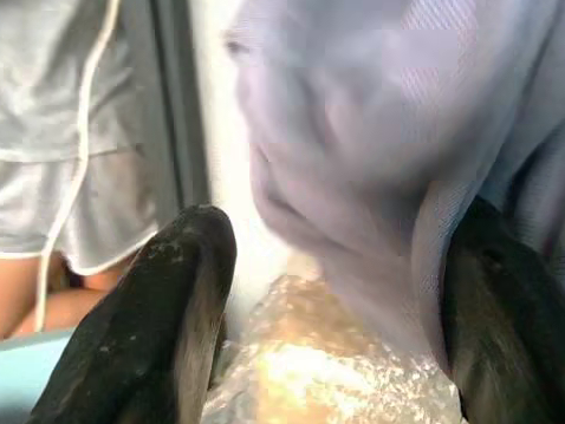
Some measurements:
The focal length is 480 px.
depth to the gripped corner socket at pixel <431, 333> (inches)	Not visible
the cloth at pixel <441, 93> depth (from camera) (inches)	3.0
